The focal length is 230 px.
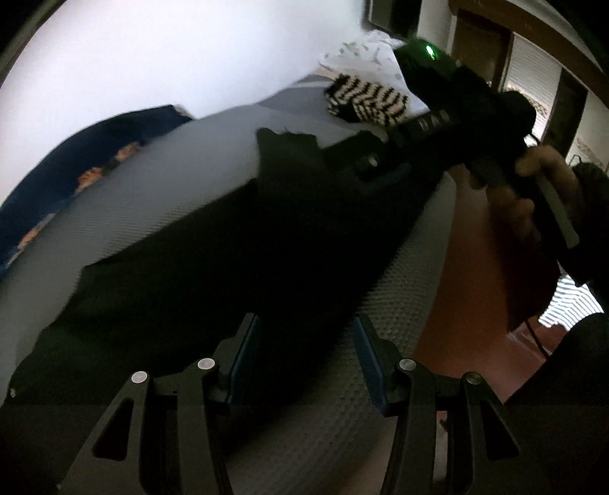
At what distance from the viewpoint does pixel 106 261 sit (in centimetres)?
20.4

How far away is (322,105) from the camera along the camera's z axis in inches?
25.56

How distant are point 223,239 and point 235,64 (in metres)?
0.630

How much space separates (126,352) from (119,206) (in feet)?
0.792

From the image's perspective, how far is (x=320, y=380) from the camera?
6.37 inches

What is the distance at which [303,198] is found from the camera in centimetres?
28.2

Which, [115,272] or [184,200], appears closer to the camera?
[115,272]

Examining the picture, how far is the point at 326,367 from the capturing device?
0.168m

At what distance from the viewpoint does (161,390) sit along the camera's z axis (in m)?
0.064

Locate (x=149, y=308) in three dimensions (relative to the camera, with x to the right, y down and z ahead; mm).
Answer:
(-144, 47, 182)

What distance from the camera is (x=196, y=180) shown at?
0.316m

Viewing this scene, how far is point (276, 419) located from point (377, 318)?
0.387 ft

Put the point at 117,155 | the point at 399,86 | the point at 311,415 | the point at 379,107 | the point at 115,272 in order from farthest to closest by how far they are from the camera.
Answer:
the point at 399,86, the point at 379,107, the point at 117,155, the point at 115,272, the point at 311,415

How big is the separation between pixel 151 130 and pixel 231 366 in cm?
54.1

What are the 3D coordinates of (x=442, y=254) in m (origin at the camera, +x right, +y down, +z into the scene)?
(0.166, -0.004, 0.248)

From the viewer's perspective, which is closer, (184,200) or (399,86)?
(184,200)

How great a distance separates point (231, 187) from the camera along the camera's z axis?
306 mm
